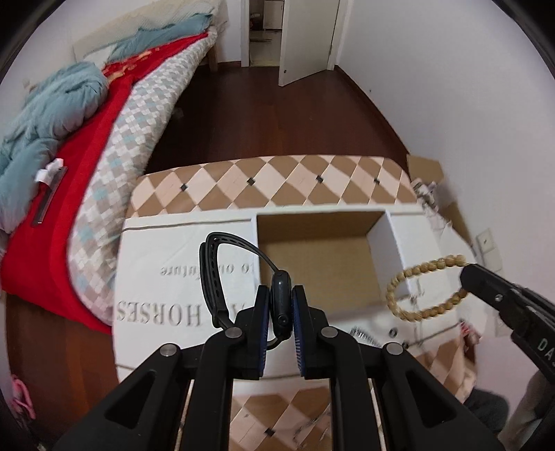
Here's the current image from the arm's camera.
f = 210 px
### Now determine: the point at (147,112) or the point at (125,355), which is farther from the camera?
The point at (147,112)

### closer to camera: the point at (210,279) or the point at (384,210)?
The point at (210,279)

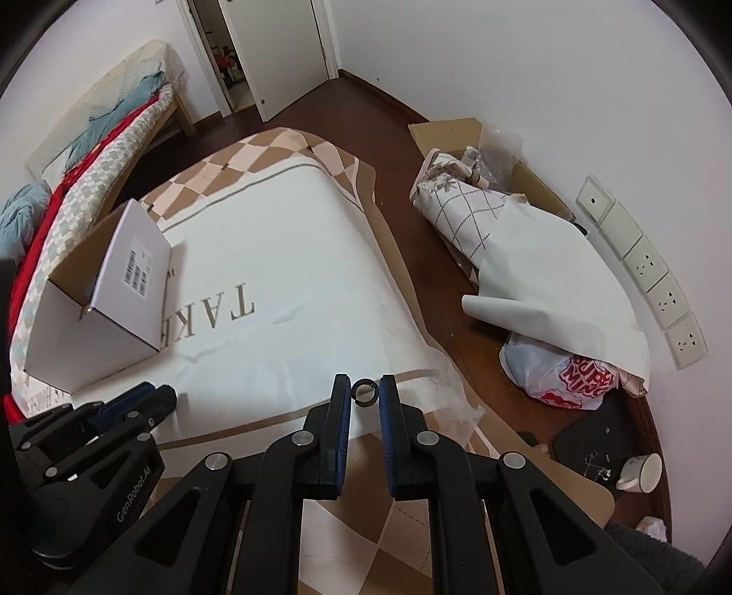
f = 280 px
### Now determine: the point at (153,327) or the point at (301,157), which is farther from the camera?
The point at (301,157)

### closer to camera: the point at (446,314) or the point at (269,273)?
The point at (269,273)

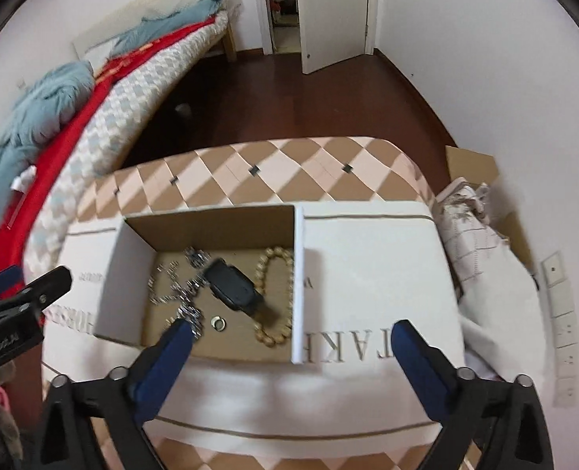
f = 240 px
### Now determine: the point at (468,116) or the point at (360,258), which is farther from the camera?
The point at (468,116)

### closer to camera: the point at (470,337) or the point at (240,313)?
The point at (240,313)

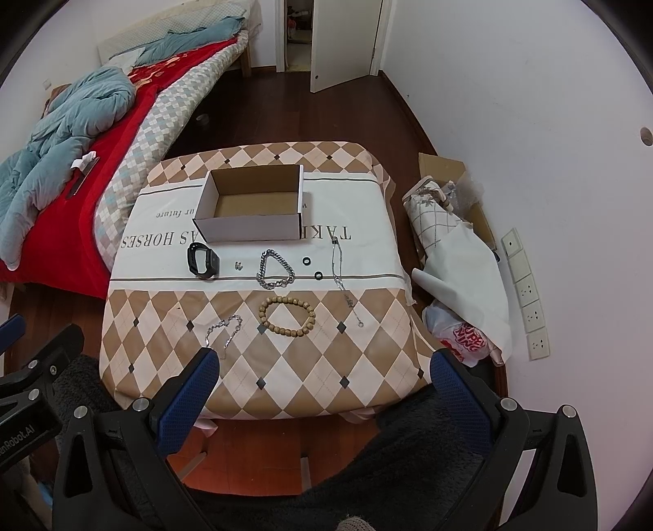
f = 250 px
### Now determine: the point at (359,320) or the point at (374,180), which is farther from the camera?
The point at (374,180)

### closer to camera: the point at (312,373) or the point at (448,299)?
The point at (312,373)

